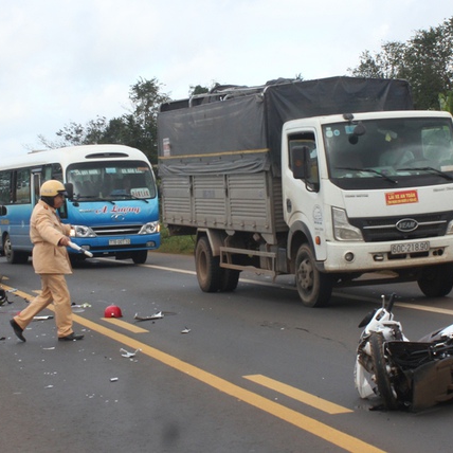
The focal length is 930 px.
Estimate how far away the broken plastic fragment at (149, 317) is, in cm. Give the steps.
Edge pixels: (133, 318), (163, 315)
Real size ≈ 40.4 cm
Size in the image = √((163 - 133)² + (318 - 315)²) = 30 px
Distance = focal length · real size / size in the image = 930 · 40.4 / 30 = 1252.4 cm
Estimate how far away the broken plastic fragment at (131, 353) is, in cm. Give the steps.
Edge pixels: (119, 351), (139, 352)
Real size ≈ 21.5 cm
Size in the image = √((139 - 119)² + (352 - 351)²) = 20 px
Distance = focal length · real size / size in the image = 930 · 21.5 / 20 = 999.8 cm
